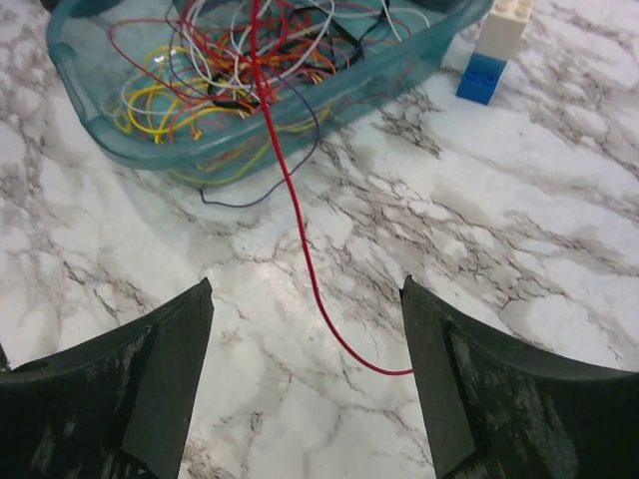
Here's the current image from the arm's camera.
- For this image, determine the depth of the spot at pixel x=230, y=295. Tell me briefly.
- Estimated at 30.6 cm.
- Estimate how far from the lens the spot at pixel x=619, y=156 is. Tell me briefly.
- 34.5 cm.
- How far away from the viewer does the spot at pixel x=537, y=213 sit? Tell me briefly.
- About 32.4 cm from the camera.
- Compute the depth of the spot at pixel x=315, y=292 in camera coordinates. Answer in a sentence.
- It's 30.3 cm away.
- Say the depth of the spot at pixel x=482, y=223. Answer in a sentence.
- I'd say 32.3 cm.
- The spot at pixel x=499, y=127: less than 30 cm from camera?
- no
